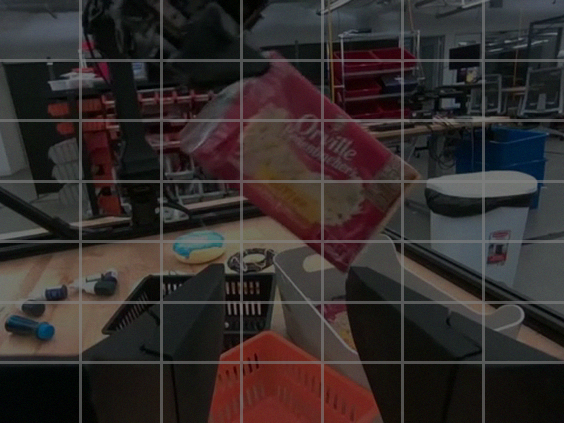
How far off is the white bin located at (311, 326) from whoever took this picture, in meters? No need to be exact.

0.3m

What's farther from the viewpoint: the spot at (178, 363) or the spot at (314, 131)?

The spot at (314, 131)

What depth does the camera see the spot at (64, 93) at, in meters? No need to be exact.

2.2m

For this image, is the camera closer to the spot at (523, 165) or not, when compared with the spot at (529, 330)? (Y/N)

N

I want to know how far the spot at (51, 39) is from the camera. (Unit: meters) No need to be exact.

3.9m

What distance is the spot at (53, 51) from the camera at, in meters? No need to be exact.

4.0m

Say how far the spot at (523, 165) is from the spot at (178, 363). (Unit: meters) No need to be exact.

3.3m

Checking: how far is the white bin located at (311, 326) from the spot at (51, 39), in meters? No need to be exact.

4.9m

